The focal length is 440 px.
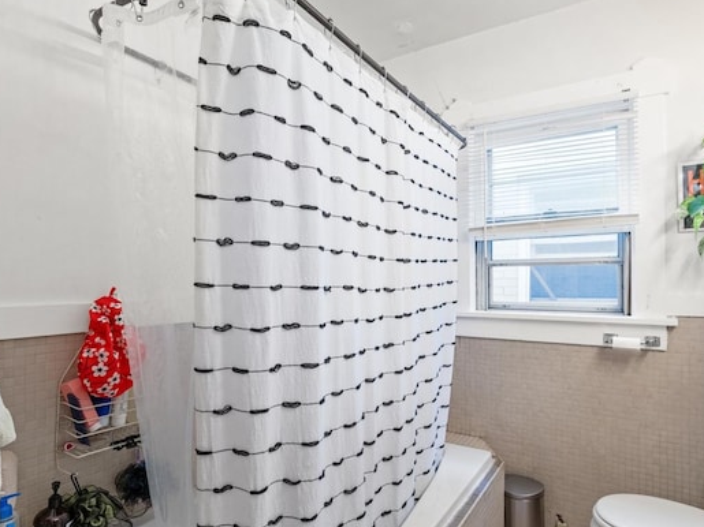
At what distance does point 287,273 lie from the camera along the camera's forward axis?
1001 mm

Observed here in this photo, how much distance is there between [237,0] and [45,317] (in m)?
1.01

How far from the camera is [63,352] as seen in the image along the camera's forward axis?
4.25ft

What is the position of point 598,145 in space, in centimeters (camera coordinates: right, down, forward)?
(115, -55, 205)

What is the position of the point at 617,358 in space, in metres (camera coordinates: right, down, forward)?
(1.18, 0.42, 1.93)

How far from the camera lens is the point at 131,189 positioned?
1.05m

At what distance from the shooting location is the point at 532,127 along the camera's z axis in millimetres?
2178

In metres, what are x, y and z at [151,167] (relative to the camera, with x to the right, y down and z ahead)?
(-0.48, -0.23, 1.05)

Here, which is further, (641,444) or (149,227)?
(641,444)

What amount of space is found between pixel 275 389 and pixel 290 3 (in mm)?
961

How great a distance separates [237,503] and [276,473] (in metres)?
0.10

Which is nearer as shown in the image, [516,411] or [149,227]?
[149,227]

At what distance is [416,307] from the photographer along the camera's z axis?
160 centimetres

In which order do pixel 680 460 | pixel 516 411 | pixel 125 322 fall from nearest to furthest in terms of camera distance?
pixel 125 322
pixel 680 460
pixel 516 411

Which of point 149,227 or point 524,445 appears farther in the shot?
point 524,445

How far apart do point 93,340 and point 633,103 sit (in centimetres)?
232

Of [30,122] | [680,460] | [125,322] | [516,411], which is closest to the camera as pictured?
[125,322]

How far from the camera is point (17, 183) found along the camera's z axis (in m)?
1.23

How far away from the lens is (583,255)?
6.93 feet

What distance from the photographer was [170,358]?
1019mm

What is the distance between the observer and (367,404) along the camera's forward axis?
1299mm

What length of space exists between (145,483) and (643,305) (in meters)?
2.09

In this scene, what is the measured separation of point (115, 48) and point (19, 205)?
527mm
